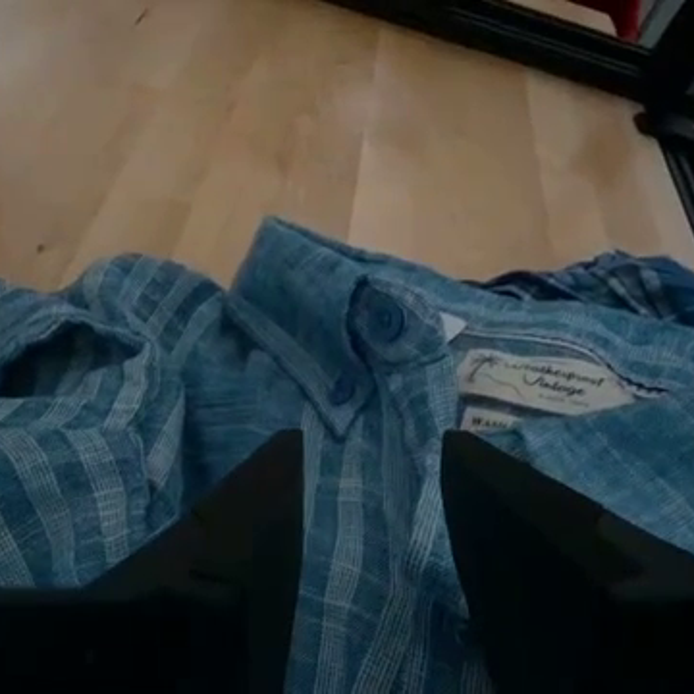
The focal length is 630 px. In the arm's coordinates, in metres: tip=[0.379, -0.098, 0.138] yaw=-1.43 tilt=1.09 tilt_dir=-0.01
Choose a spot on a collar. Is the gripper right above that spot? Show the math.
Collar: pixel (371, 317)
Going straight down, the gripper lands at: (239, 669)
Error right in the image ≈ 0.011 m
Error up in the image ≈ 0.062 m
Image right, in the arm's axes = (cos(yaw), sin(yaw)) = (cos(-1.43), sin(-1.43)) = (0.140, -0.990)
Image up, in the arm's axes = (-sin(yaw), cos(yaw)) = (0.990, 0.140)
Move = error right × image right + error up × image up = 0.011 × (0.140, -0.990) + 0.062 × (0.990, 0.140) = (0.063, -0.002) m
Target = tip + move = (0.379, -0.098) + (0.063, -0.002) = (0.442, -0.100) m
Length of the move = √(0.063² + (-0.002)²) = 0.063 m
Lined up (within 0.02 m)? 0.063 ≥ 0.02, so no
